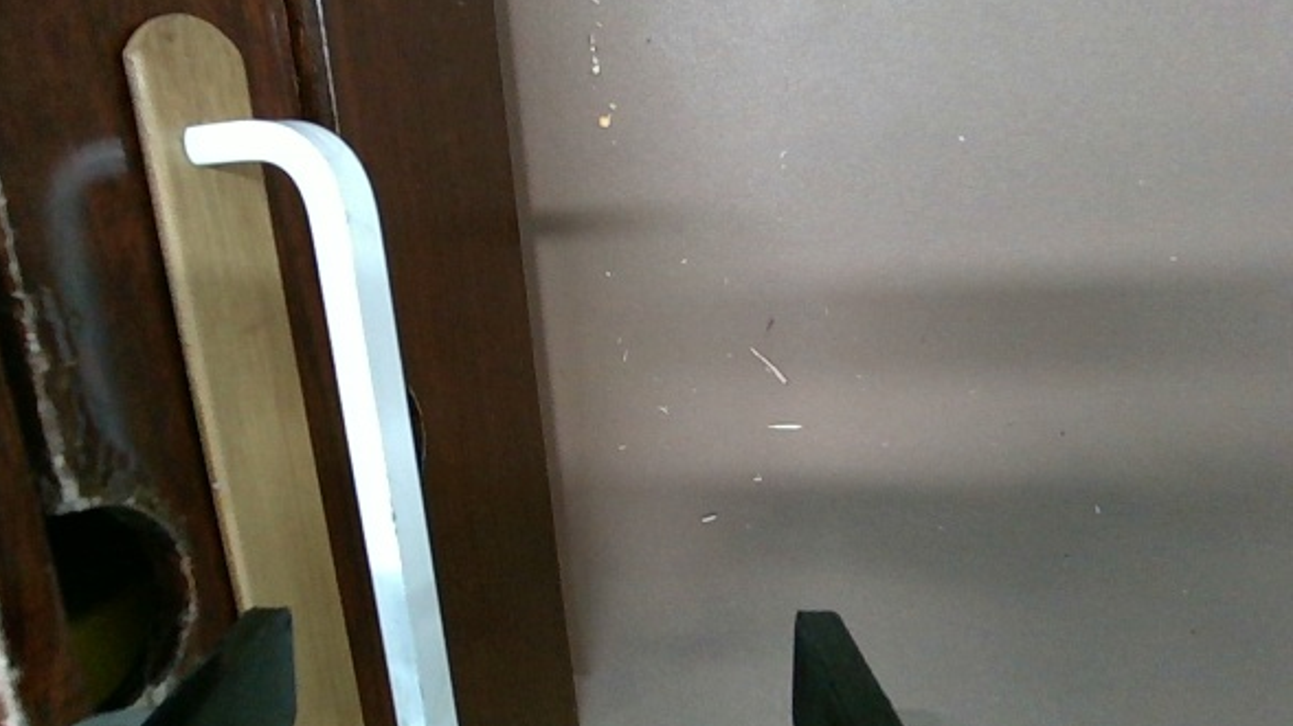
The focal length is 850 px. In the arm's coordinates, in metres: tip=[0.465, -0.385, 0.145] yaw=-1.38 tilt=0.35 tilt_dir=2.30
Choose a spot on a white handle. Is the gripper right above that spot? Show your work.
White handle: pixel (323, 169)
Where the gripper would land: (698, 376)
Error right in the image ≈ -0.040 m
Error up in the image ≈ 0.088 m
Image right, in the arm's axes = (cos(yaw), sin(yaw)) = (cos(-1.38), sin(-1.38)) = (0.190, -0.982)
Image up, in the arm's axes = (-sin(yaw), cos(yaw)) = (0.982, 0.190)
Move = error right × image right + error up × image up = -0.040 × (0.190, -0.982) + 0.088 × (0.982, 0.190) = (0.079, 0.056) m
Target = tip + move = (0.465, -0.385) + (0.079, 0.056) = (0.544, -0.329) m
Length of the move = √(0.079² + 0.056²) = 0.097 m
Lined up (within 0.02 m)? 0.097 ≥ 0.02, so no
